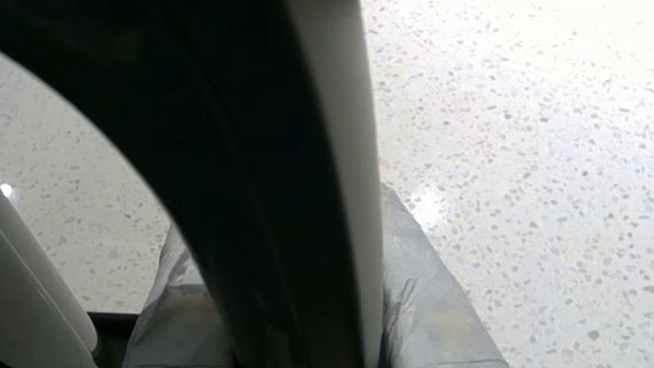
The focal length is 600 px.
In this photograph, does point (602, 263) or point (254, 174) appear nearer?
point (254, 174)

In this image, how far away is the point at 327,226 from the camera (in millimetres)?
63

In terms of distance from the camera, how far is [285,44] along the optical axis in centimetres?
5.1

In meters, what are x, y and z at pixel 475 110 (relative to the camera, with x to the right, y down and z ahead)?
(0.077, -0.038, 0.334)

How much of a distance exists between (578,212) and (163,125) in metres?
0.27

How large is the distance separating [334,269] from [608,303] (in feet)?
0.76

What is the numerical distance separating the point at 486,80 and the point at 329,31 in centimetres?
30.8

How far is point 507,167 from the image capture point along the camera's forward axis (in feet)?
1.02

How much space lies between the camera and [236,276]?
67 millimetres

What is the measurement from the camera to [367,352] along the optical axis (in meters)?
0.08

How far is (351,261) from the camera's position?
68 mm

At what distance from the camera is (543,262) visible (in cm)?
27.5

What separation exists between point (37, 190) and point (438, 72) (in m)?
0.23

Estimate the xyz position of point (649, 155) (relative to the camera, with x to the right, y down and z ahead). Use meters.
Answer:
(0.152, -0.012, 0.309)

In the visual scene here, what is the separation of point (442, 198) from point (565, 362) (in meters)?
0.09

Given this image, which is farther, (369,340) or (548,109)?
(548,109)

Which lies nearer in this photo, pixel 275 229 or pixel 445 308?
pixel 275 229

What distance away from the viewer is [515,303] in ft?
0.86

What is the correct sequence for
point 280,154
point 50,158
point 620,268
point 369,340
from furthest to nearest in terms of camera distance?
point 50,158 > point 620,268 > point 369,340 > point 280,154

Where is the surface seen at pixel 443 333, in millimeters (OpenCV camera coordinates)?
(17, 22, 88)

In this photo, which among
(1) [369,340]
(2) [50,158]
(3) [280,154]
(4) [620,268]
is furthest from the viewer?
(2) [50,158]

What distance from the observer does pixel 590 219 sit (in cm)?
28.8
